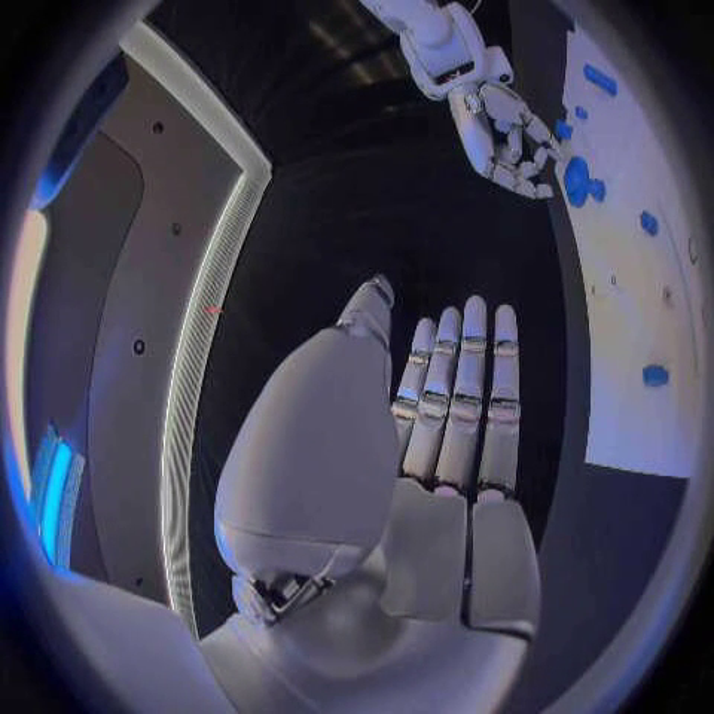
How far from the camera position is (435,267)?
2.106ft

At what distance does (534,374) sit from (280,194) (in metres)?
1.598

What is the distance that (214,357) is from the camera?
3.414 ft

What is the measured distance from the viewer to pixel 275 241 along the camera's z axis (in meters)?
1.038

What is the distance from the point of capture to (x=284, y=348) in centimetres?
81.4

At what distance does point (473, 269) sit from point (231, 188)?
1684 millimetres

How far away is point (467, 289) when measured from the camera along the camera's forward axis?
0.583m

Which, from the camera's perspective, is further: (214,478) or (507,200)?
(214,478)

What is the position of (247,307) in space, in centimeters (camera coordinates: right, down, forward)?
(-61.4, -21.4, 99.7)

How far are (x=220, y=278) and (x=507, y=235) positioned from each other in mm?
1572

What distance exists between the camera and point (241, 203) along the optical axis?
3.958 ft

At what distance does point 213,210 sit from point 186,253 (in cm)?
33.0

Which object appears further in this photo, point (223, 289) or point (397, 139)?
point (223, 289)

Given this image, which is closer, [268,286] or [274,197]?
[268,286]

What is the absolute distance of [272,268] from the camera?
3.223 feet

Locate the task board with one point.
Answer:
(641, 296)

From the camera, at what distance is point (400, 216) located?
2.440ft

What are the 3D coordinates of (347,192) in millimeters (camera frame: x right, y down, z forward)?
(-64, -663, 901)
